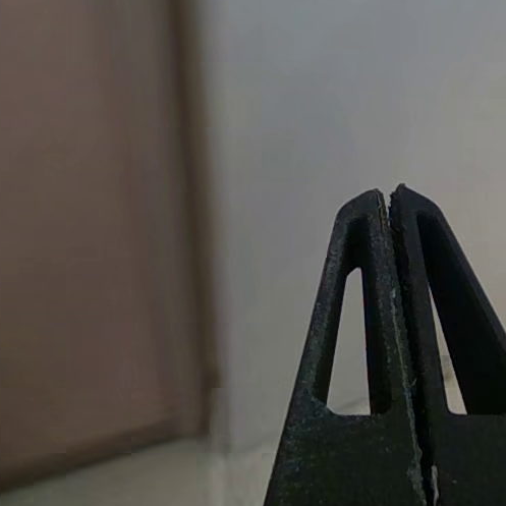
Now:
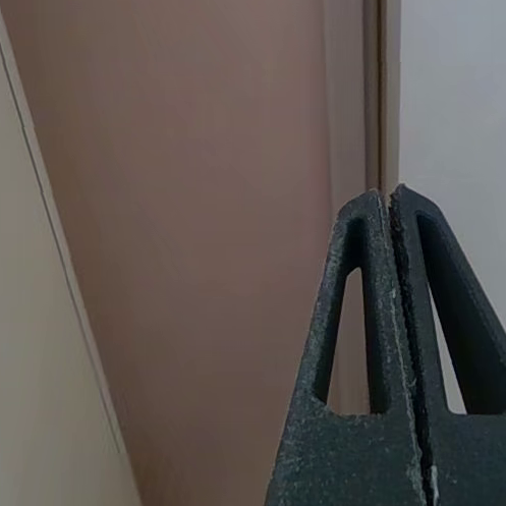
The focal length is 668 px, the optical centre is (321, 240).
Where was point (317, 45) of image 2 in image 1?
out of view
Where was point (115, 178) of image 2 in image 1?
out of view
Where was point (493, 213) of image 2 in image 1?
[320, 139]
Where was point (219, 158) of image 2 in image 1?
out of view
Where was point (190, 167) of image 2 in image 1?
out of view
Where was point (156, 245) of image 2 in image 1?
out of view
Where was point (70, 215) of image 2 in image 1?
out of view
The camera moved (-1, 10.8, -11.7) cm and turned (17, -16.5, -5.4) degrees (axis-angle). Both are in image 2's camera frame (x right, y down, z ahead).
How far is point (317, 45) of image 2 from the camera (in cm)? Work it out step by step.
Match in image 1: out of view, so can't triangulate
Depth by eye ≈ 58.1 cm
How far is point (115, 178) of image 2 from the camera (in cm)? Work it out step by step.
Match in image 1: out of view, so can't triangulate
Depth by eye ≈ 62.2 cm
